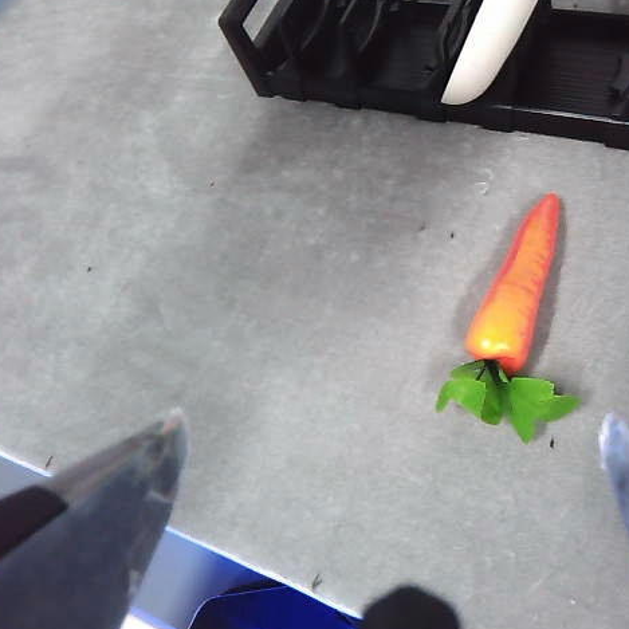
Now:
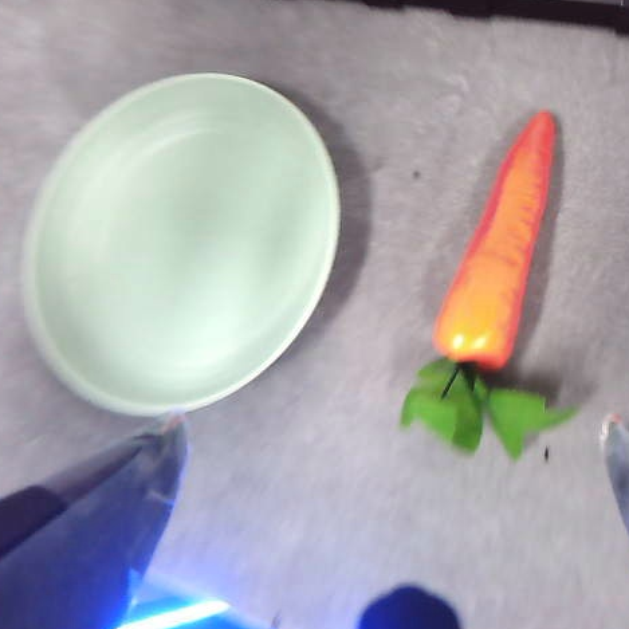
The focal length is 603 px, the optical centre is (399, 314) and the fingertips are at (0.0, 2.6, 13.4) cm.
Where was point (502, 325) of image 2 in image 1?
[520, 333]
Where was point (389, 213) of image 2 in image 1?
[430, 262]
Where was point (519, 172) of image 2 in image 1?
[534, 230]
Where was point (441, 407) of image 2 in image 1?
[474, 384]
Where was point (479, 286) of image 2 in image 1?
[503, 304]
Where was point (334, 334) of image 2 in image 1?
[381, 349]
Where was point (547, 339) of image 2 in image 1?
[553, 356]
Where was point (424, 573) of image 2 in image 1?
[448, 539]
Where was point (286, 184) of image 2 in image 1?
[347, 239]
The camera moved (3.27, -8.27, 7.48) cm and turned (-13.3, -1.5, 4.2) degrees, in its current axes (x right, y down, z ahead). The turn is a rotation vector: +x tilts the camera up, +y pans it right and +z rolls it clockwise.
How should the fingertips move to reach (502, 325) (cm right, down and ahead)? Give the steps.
Same point in image 1: (520, 333)
Lens distortion: small
With the camera's turn undone = (520, 333) rotated by (13.3, 1.5, -4.2) degrees = (535, 181)
Disparity in y = 181 - 325 = -144 px
Pixels from centre = 181 - 314 = -133 px
Depth = (focal length · move down - pixels from centre · move ahead) / disparity = (603 · (-8.27) - (-133) · 7.48) / (-144) = (-4986.81 - (-994.84)) / (-144) = -3991.97 / (-144) = 27.7 cm
Right of the camera = (x - centre x) · depth / focal length = (502 - 399) · 27.7 / 603 = 4.7 cm
Down from the camera = (y - centre y) · depth / focal length = (325 - 314) · 27.7 / 603 = 0.5 cm
Offset = (right, down, depth) - fingertips = (4.7, 0.5, 27.7) - (0.0, 2.6, 13.4) = (4.7, -2.1, 14.3) cm
Between the fingers? no
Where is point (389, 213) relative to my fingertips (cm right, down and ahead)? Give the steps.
Same point in image 1: (430, 262)
Lens distortion: small
With the camera's turn undone = (430, 262) rotated by (13.3, 1.5, -4.2) degrees = (438, 112)
Disparity in y = 112 - 213 = -101 px
Pixels from centre = 112 - 314 = -202 px
Depth = (focal length · move down - pixels from centre · move ahead) / disparity = (603 · (-8.27) - (-202) · 7.48) / (-101) = (-4986.81 - (-1510.96)) / (-101) = -3475.85 / (-101) = 34.4 cm
Right of the camera = (x - centre x) · depth / focal length = (389 - 399) · 34.4 / 603 = -0.6 cm
Down from the camera = (y - centre y) · depth / focal length = (213 - 314) · 34.4 / 603 = -5.8 cm
Offset = (right, down, depth) - fingertips = (-0.6, -5.8, 34.4) - (0.0, 2.6, 13.4) = (-0.6, -8.4, 21.0) cm
Between the fingers? no
